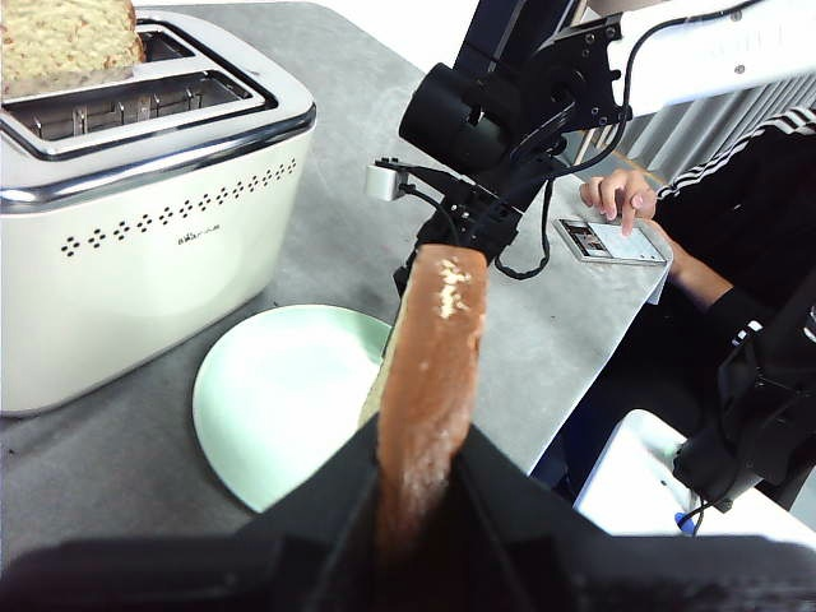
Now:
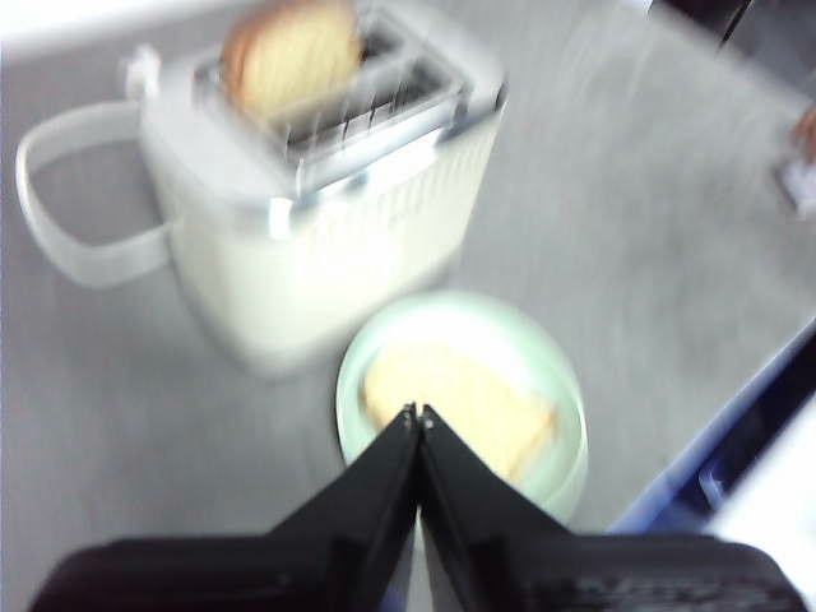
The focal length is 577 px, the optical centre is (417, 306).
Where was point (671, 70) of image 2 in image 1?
hidden
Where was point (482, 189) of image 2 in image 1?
[288, 237]
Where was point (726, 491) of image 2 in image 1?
hidden
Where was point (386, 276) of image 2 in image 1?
[175, 316]
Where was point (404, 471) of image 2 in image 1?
on the gripper
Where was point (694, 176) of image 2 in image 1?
hidden
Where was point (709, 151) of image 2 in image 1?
hidden
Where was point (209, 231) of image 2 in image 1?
out of view
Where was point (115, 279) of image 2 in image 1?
out of view
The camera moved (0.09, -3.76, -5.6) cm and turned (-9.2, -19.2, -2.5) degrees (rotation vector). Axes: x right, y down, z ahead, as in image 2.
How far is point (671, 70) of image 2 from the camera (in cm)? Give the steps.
In image 1: hidden, so can't triangulate
Depth by eye ~ 84.2 cm
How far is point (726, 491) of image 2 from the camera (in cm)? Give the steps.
In image 1: hidden, so can't triangulate
Depth by eye ~ 47.8 cm
